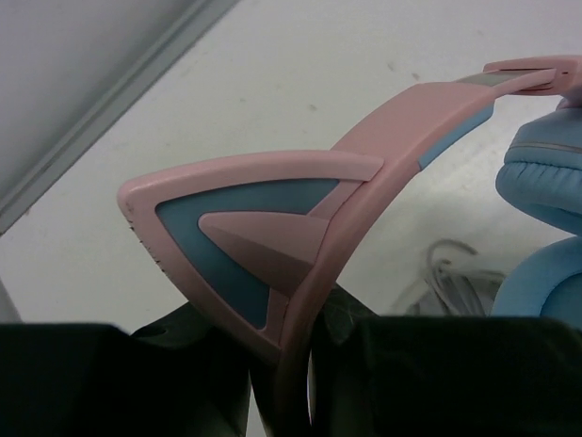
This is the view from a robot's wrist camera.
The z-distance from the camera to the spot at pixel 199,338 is seven centimetres.
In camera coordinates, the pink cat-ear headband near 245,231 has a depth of seven centimetres.
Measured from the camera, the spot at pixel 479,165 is thirty-four centimetres away.
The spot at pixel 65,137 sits fifty-one centimetres from the camera.
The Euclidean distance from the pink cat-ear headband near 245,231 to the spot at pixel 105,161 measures forty-six centimetres.
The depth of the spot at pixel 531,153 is thirteen centimetres.
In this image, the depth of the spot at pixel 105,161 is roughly forty-seven centimetres.
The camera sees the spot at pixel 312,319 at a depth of eight centimetres.
